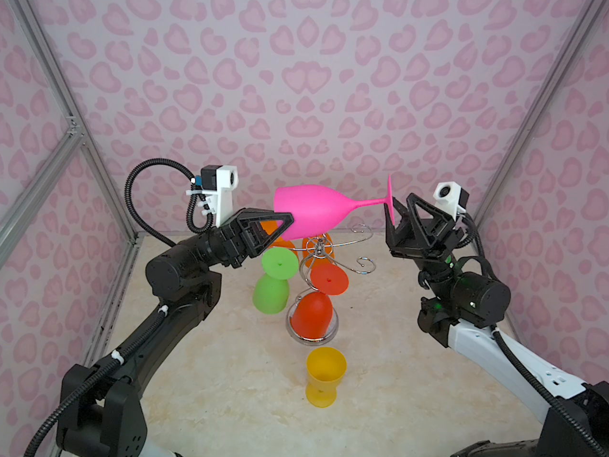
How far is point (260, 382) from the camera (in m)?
0.904
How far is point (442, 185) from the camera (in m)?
0.584
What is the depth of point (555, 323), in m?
0.919
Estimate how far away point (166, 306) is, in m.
0.530
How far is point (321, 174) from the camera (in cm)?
109.2
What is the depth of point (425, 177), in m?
1.105
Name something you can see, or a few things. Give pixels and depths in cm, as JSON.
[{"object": "yellow plastic wine glass", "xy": [325, 367], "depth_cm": 82.2}, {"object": "green plastic wine glass", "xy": [279, 264], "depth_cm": 71.3}]
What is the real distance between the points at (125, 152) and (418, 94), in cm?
81.4
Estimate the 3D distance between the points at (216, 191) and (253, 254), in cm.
10.7
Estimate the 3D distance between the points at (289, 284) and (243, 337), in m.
0.264
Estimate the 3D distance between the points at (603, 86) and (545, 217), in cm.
31.4
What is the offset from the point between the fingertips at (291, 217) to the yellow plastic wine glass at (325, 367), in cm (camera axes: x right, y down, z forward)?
8.5, 30.6, 30.0
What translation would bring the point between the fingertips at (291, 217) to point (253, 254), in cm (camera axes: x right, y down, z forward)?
-5.7, 5.4, 1.9
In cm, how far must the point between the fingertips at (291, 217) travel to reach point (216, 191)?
11.3
